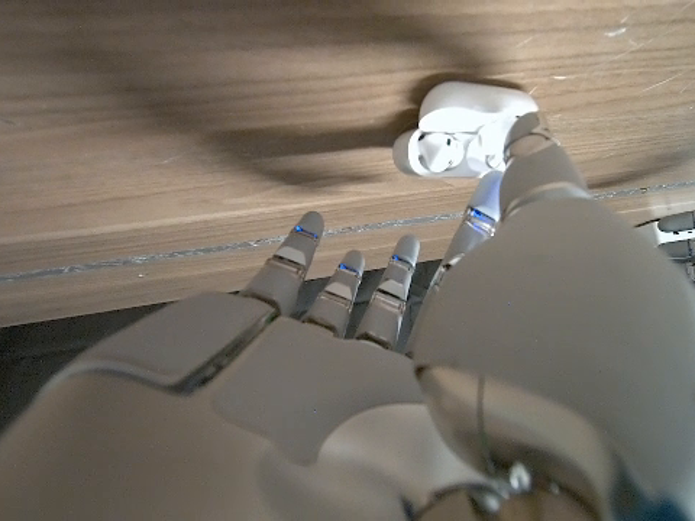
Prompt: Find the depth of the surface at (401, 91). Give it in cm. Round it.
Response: That's 14 cm.

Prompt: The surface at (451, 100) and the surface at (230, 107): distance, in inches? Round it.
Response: The distance is about 3 in.

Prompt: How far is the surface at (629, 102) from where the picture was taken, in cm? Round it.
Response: The depth is 16 cm.

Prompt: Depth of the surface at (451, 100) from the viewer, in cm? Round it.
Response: It's 13 cm away.

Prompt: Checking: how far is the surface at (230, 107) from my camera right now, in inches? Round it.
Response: The surface at (230, 107) sits about 5 in away.

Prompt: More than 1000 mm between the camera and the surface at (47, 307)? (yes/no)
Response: No

